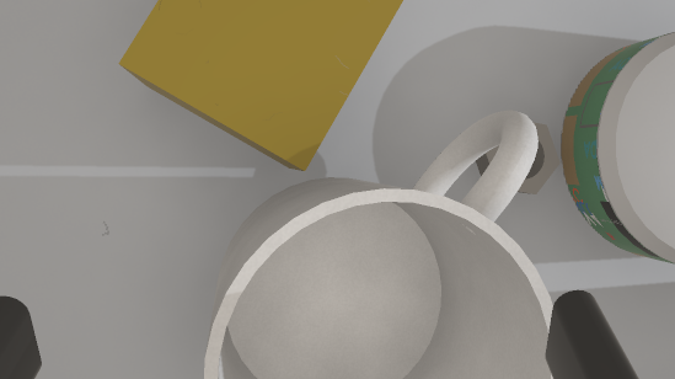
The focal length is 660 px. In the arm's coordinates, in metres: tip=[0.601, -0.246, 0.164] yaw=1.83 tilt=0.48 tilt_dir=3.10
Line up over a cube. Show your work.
Cube: pixel (262, 32)
Going straight down, the gripper lands at: (272, 262)
Error right in the picture ≈ -0.006 m
Error up in the picture ≈ 0.071 m
Picture right, in the arm's axes = (cos(yaw), sin(yaw)) = (cos(1.83), sin(1.83)) = (-0.256, 0.967)
Picture up, in the arm's axes = (-sin(yaw), cos(yaw)) = (-0.967, -0.256)
Move = error right × picture right + error up × picture up = -0.006 × (-0.256, 0.967) + 0.071 × (-0.967, -0.256) = (-0.067, -0.024) m
New position = tip + move = (0.601, -0.246) + (-0.067, -0.024) = (0.534, -0.270) m
Length of the move = √((-0.067)² + (-0.024)²) = 0.071 m
Lined up already (within 0.02 m)? 0.071 ≥ 0.02, so no
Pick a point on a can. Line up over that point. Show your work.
Can: pixel (664, 148)
Going straight down, the gripper lands at: (272, 262)
Error right in the picture ≈ 0.131 m
Error up in the picture ≈ 0.040 m
Picture right, in the arm's axes = (cos(yaw), sin(yaw)) = (cos(1.83), sin(1.83)) = (-0.256, 0.967)
Picture up, in the arm's axes = (-sin(yaw), cos(yaw)) = (-0.967, -0.256)
Move = error right × picture right + error up × picture up = 0.131 × (-0.256, 0.967) + 0.040 × (-0.967, -0.256) = (-0.072, 0.116) m
New position = tip + move = (0.601, -0.246) + (-0.072, 0.116) = (0.529, -0.130) m
Length of the move = √((-0.072)² + 0.116²) = 0.137 m
Lined up already (within 0.02 m)? 0.137 ≥ 0.02, so no
